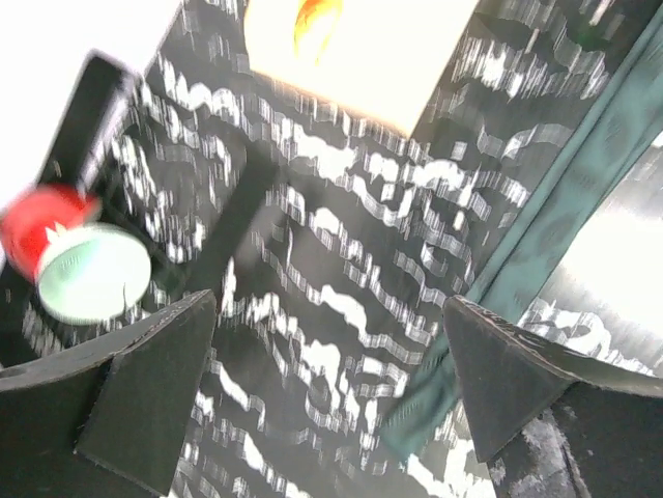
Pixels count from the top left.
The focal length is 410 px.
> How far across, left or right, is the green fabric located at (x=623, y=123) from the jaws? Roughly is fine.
21 cm to the right
